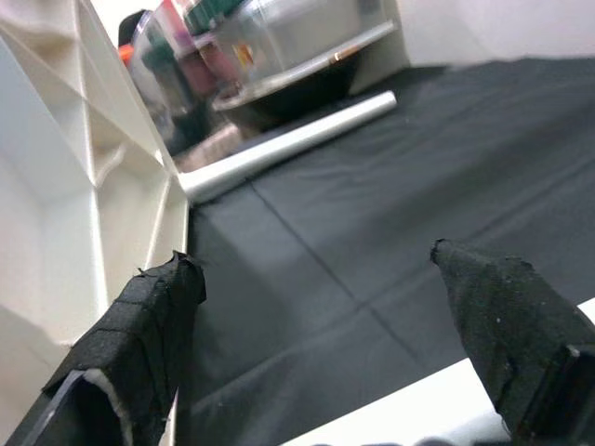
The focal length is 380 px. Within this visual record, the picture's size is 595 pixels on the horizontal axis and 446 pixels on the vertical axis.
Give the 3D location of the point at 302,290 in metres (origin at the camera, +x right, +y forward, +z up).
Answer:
(0.001, 0.325, -0.055)

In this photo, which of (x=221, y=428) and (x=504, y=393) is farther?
(x=221, y=428)

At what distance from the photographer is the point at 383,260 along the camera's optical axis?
31.9 centimetres

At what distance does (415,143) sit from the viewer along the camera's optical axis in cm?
50.0

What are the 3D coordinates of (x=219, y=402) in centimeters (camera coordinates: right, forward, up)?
(-5.5, 25.3, -11.8)

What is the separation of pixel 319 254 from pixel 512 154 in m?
0.226

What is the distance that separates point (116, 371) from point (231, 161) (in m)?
0.599

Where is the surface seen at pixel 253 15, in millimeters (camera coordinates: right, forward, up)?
(-94, 734, 413)

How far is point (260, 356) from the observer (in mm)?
276

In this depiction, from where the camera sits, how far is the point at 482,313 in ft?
0.273

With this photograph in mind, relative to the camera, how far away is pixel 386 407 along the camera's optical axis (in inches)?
7.39

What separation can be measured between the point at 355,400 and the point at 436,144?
356 millimetres

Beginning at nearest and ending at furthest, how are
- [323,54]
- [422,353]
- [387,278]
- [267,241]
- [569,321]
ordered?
1. [569,321]
2. [422,353]
3. [387,278]
4. [267,241]
5. [323,54]

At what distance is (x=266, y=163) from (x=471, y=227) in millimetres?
395

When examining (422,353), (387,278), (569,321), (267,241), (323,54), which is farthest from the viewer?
(323,54)

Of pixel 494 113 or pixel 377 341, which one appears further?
pixel 494 113

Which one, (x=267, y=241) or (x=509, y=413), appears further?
(x=267, y=241)

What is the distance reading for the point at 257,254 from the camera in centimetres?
40.9

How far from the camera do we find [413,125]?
0.556 meters

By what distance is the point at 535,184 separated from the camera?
1.084 feet

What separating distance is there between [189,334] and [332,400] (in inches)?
6.28

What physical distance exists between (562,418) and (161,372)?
0.074 m

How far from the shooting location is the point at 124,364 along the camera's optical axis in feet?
0.209
